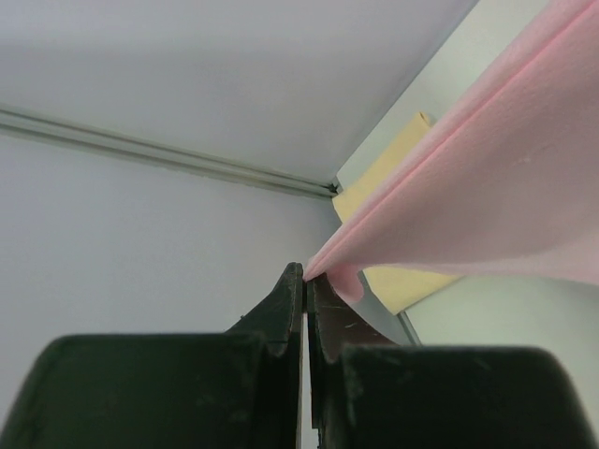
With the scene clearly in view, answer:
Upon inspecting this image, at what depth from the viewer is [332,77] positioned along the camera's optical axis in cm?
64.1

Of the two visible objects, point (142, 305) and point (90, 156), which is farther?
point (90, 156)

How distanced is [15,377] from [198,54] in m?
0.460

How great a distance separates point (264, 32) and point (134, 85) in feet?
0.692

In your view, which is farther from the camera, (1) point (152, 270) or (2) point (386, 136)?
(2) point (386, 136)

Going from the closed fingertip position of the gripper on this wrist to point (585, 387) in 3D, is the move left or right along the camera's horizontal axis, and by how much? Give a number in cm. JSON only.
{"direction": "right", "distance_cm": 32.7}

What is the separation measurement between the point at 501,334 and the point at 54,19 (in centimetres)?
71.6

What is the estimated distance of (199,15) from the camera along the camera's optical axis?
499 millimetres

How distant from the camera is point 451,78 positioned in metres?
0.614

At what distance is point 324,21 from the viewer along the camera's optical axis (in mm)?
561

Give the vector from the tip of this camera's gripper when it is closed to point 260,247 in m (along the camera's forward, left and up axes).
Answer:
(0.495, 0.078, -0.020)

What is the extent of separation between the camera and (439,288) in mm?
547

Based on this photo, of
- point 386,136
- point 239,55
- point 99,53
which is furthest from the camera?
point 386,136

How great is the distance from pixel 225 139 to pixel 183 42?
187 millimetres

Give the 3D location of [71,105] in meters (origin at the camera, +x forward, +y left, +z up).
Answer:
(0.536, 0.345, 0.178)

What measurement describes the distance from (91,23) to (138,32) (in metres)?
0.056

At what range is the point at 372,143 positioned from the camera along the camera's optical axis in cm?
74.9

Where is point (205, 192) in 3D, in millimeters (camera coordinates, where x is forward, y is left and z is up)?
(656, 178, 59)

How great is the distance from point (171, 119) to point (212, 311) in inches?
12.81

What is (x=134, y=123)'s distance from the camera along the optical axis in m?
0.591

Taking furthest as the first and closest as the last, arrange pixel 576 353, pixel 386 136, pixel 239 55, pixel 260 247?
1. pixel 386 136
2. pixel 260 247
3. pixel 239 55
4. pixel 576 353

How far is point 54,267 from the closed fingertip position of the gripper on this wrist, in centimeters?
41.0

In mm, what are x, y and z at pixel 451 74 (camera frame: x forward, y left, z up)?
(614, -249, 255)

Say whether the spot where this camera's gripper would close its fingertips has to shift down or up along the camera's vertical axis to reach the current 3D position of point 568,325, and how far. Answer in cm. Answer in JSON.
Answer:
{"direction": "down", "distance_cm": 10.4}

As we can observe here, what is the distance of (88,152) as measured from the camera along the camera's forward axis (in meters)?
0.565

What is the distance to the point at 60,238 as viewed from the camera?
0.457 metres
